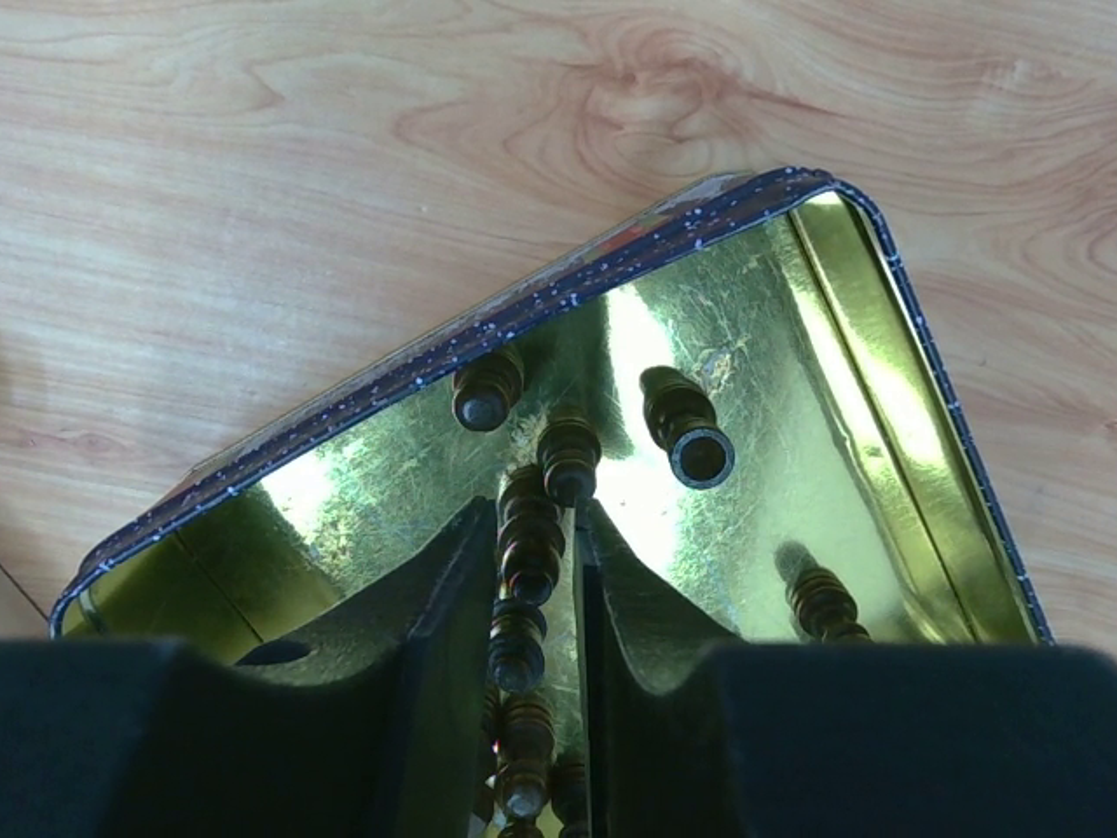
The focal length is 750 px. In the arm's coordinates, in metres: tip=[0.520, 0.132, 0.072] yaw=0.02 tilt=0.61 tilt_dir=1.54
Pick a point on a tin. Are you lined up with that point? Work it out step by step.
Tin: pixel (894, 419)
Spot straight below the gripper: (534, 464)
Gap right in the picture ≈ 0.087 m
Gap up in the picture ≈ 0.010 m
Picture right, in the arm's axes = (cos(yaw), sin(yaw)) = (cos(0.02), sin(0.02)) = (1.000, 0.020)
Picture up, in the arm's axes = (-sin(yaw), cos(yaw)) = (-0.020, 1.000)
Move = gap right × picture right + gap up × picture up = 0.087 × (1.000, 0.020) + 0.010 × (-0.020, 1.000) = (0.087, 0.012) m
New position = tip + move = (0.520, 0.132) + (0.087, 0.012) = (0.607, 0.144) m
Distance to move = √(0.087² + 0.012²) = 0.088 m
Lined up (within 0.02 m)? 0.088 ≥ 0.02, so no
